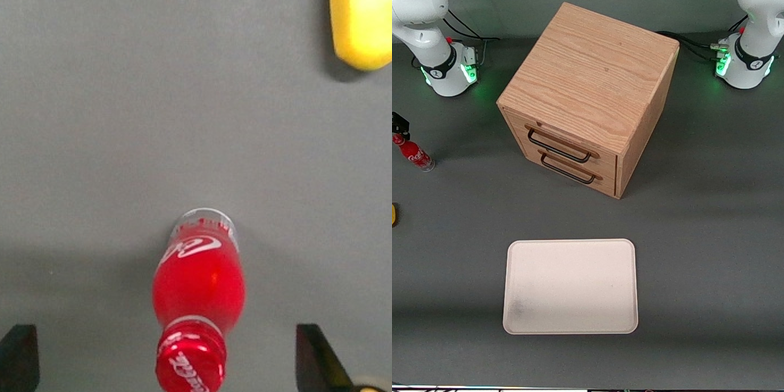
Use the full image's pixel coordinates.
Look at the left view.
L/R offset to the bottle at <197, 301> (centimetres) = 1.3 to the right
depth to the bottle at <197, 301> (centimetres) = 19.9
